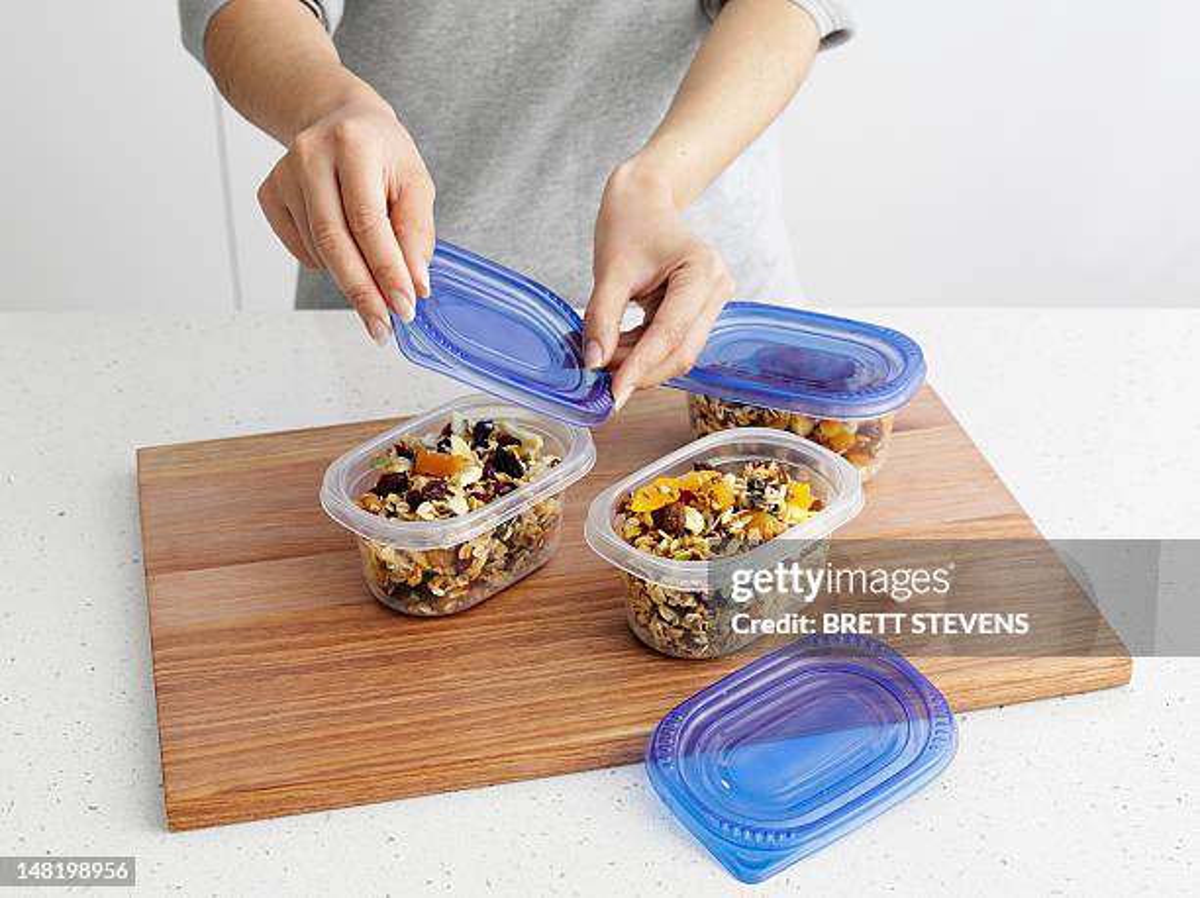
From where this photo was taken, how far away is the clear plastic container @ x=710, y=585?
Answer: 1116 mm
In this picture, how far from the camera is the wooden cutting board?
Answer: 1139 mm
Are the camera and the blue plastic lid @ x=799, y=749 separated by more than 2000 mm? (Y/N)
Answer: N
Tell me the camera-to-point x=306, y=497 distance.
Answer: 1277 mm
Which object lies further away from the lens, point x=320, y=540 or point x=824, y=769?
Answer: point x=320, y=540
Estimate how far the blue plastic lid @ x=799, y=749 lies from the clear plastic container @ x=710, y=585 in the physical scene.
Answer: 87 mm
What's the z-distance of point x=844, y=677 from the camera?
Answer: 1133 mm
